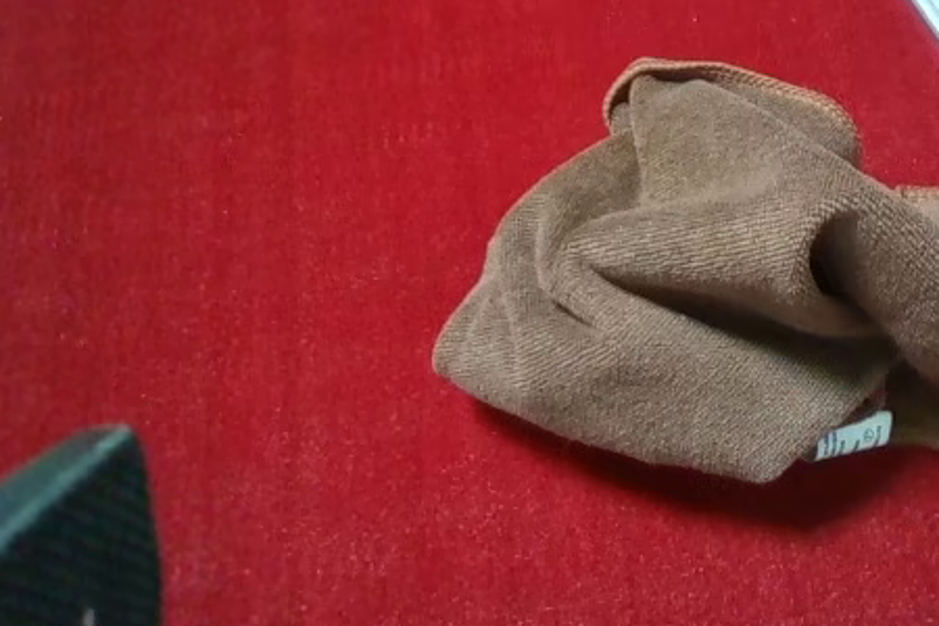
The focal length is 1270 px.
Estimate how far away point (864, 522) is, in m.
0.376
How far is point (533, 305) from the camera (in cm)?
35.0
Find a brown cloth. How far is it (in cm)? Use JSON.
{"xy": [708, 289], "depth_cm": 32.9}
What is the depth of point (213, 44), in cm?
49.7
